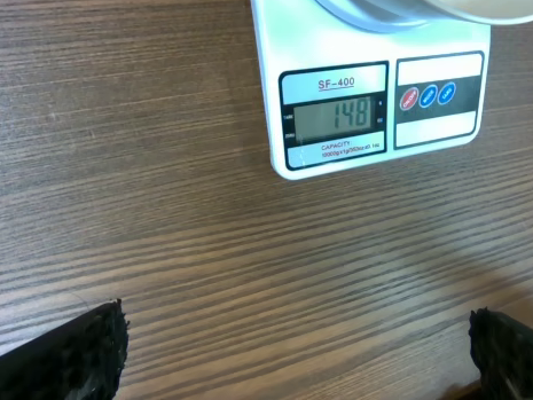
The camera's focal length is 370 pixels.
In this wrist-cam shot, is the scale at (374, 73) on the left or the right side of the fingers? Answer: right
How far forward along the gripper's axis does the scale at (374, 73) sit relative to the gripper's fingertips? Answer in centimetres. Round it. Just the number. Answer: 15
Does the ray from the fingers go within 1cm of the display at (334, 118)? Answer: no
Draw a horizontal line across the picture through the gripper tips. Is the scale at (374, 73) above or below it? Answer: above
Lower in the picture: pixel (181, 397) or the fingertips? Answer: pixel (181, 397)
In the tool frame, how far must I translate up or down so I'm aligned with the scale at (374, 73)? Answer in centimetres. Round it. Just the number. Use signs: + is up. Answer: 4
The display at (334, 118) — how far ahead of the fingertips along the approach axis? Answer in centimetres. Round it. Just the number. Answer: 14
